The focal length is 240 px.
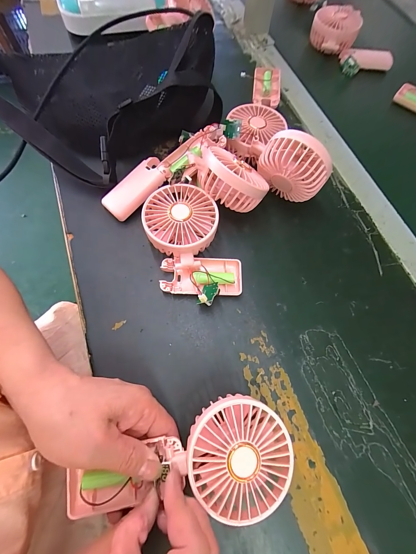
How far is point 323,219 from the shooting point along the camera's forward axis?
332 millimetres

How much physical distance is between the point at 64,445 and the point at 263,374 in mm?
185

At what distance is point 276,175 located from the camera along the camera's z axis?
0.294 m

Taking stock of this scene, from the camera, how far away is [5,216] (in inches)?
44.11

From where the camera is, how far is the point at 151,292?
0.960 feet

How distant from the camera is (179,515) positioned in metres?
0.169

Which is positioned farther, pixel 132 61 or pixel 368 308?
pixel 132 61

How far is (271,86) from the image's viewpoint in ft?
1.293

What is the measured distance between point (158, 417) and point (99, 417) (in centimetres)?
5.4

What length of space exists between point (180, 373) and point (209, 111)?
349 millimetres

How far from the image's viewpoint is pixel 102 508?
0.200 meters

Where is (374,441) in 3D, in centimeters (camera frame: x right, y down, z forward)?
(16.8, 16.6, 24.5)

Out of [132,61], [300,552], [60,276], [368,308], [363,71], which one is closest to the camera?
[300,552]

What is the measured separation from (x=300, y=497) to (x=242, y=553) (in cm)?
6.7

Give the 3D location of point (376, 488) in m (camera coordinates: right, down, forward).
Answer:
(0.160, 0.201, 0.232)

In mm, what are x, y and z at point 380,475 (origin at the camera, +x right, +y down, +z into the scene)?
(167, 192, 235)

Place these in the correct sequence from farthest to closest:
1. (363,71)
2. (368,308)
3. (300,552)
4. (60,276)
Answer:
1. (60,276)
2. (363,71)
3. (368,308)
4. (300,552)

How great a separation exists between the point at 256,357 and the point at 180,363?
0.084m

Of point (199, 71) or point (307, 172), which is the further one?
point (199, 71)

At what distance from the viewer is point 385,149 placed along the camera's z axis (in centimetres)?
43.0

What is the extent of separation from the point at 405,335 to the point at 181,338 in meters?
0.260

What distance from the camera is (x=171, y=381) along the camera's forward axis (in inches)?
10.22

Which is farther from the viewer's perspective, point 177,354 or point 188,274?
point 188,274
